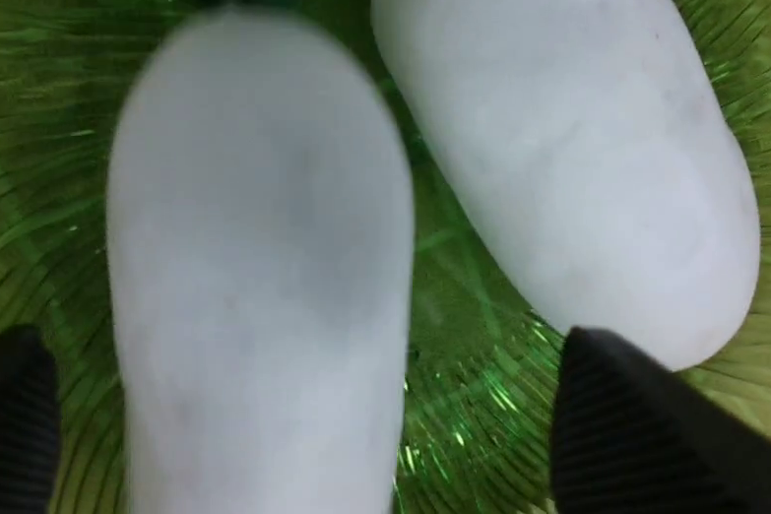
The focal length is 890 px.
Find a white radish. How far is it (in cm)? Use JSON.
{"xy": [538, 49], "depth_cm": 16.2}
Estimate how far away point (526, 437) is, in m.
0.220
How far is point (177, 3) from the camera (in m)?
0.190
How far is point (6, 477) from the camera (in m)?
0.099
